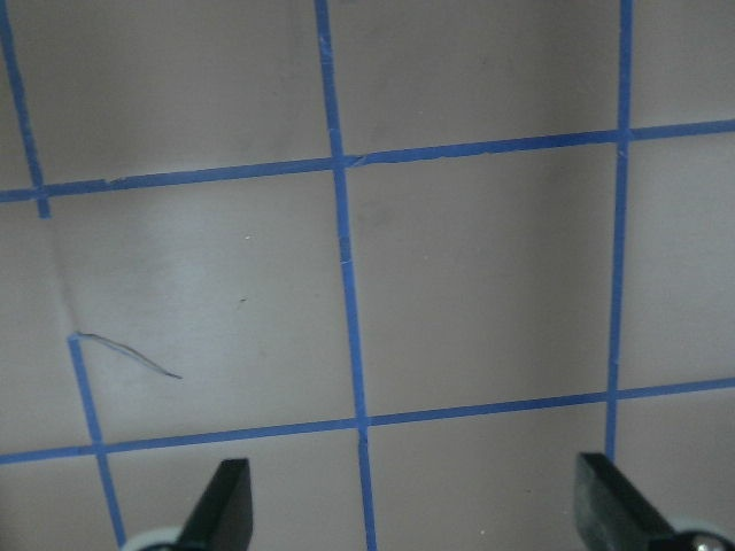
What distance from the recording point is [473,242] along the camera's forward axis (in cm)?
46.2

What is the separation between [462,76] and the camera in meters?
0.426

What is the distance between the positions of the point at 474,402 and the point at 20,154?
44.4cm

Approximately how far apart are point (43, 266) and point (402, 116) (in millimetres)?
328

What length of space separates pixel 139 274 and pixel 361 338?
0.199 m

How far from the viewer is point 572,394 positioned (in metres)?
0.503

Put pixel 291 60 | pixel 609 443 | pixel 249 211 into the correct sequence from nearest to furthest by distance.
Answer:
pixel 291 60 → pixel 249 211 → pixel 609 443

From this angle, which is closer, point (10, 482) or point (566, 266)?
point (566, 266)

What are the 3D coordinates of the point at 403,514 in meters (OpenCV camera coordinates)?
(0.033, 0.238, 0.530)

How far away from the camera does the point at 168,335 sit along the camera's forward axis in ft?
1.552

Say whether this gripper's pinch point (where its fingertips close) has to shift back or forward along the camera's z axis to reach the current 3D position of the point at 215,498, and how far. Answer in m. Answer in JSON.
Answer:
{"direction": "back", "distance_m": 0.037}

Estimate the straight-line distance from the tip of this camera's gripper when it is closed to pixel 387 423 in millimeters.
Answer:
353

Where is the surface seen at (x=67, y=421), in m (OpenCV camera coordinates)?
(-0.279, 0.135, 0.490)

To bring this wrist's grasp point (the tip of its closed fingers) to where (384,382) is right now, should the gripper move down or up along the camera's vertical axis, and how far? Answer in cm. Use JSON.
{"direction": "down", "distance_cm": 4.1}

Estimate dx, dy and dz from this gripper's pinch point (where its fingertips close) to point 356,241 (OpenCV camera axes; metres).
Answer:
(-0.023, -0.087, 0.298)

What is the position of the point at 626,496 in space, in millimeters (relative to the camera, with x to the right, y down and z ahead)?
(58, 50, 119)

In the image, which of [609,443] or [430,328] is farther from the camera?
[609,443]

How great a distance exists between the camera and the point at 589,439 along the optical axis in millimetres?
516

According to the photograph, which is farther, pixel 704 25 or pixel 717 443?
pixel 717 443

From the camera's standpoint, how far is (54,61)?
41.2 cm

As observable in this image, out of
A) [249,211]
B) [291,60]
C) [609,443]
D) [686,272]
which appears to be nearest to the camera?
[291,60]

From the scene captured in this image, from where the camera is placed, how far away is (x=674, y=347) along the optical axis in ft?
1.624

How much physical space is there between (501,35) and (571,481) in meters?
0.419

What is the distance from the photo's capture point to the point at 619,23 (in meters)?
0.421

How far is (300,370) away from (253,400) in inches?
2.08

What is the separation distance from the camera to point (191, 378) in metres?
0.484

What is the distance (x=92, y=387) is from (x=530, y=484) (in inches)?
16.73
